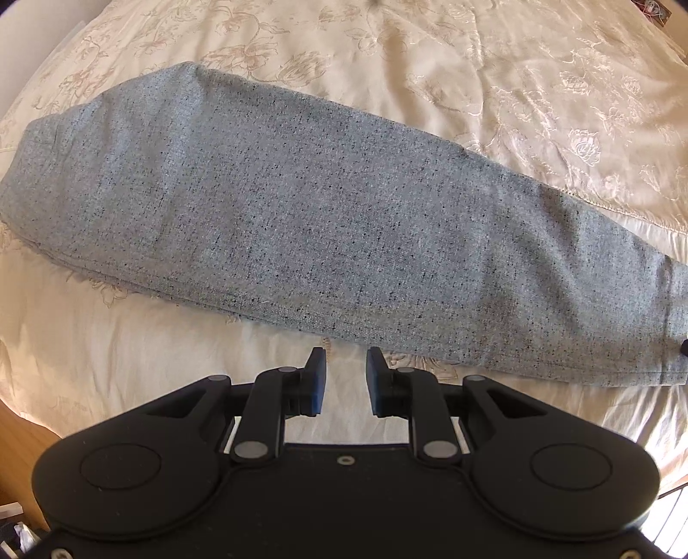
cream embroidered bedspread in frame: yes
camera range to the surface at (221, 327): 20.6 centimeters
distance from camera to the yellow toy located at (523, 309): not in the image
